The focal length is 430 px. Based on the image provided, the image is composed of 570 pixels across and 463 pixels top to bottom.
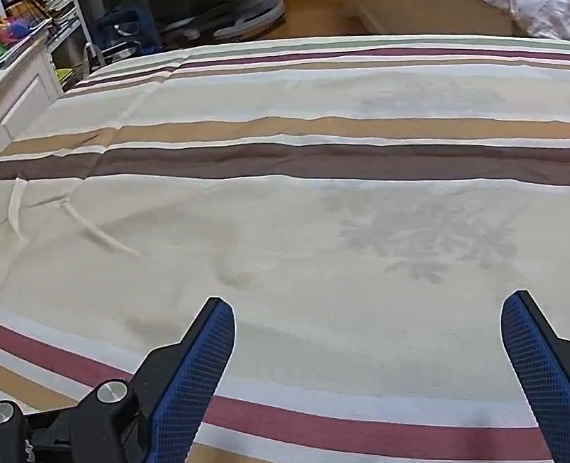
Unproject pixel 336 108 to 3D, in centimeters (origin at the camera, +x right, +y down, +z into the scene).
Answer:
(3.2, -7.9, 26.8)

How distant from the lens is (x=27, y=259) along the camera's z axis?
22.9 cm

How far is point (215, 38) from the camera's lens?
6.564 ft

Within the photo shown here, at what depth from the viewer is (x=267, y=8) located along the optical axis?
2111 millimetres

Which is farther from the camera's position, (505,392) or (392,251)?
(392,251)

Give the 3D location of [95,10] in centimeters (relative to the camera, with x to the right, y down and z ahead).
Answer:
(-90.7, -95.2, 163.2)

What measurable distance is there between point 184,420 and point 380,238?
0.125 m

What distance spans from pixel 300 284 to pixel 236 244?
4.1cm

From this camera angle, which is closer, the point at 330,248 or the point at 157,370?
the point at 157,370

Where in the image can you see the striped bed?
(291, 213)

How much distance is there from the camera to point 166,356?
9.5 centimetres

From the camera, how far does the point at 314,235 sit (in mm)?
196

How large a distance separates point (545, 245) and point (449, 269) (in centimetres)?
4.5

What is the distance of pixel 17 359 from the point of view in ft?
0.588

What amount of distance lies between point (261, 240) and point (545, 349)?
5.49 inches

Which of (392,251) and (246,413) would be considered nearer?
(246,413)

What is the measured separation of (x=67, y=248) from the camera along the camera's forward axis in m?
0.228

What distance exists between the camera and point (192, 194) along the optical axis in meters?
0.237
